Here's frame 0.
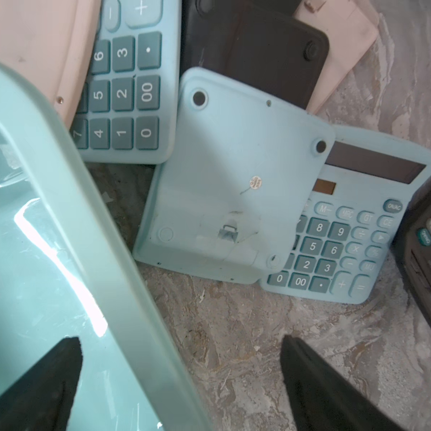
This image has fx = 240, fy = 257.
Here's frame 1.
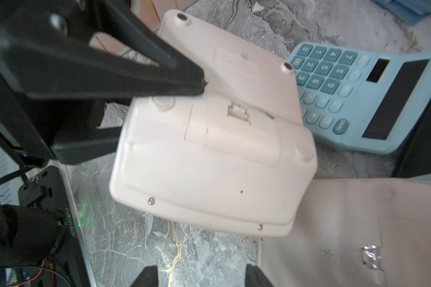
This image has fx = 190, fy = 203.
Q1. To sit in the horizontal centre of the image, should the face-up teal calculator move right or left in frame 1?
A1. Left

